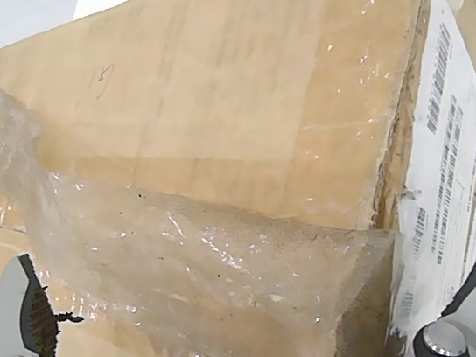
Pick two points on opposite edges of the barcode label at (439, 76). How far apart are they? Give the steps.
True size ~ 3.3 cm
Edge pixels: (431, 132), (447, 27)
Size in pixels = sqrt((447 - 431)**2 + (132 - 27)**2) = 106 px
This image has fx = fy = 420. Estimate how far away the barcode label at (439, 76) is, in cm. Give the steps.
Distance from the camera = focal length * true size / size in pixels = 420 * 3.3 / 106 = 13.1 cm
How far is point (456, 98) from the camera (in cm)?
14.0
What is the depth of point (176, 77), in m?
0.164
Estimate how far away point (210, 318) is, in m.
0.127
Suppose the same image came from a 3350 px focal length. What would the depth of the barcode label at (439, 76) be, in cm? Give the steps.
Distance from the camera = focal length * true size / size in pixels = 3350 * 3.3 / 106 = 104.3 cm
